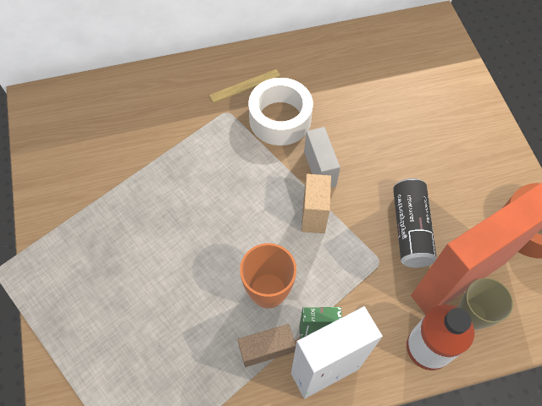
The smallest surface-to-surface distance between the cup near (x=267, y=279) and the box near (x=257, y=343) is 0.032 m.
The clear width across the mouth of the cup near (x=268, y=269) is 0.071 m.
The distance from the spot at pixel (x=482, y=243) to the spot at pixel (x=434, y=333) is 0.132 m.
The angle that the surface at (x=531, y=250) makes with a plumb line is 0°.
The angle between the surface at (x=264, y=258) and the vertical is 7°.
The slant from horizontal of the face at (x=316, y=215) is 90°.
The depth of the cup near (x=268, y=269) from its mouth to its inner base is 0.089 m.
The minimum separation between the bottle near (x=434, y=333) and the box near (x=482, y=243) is 0.012 m.
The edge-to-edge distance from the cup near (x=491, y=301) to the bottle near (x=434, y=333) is 0.017 m.
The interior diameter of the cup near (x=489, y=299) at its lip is 0.060 m.
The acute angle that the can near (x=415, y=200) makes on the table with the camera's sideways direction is 90°.
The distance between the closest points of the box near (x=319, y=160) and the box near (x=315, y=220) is 0.018 m.
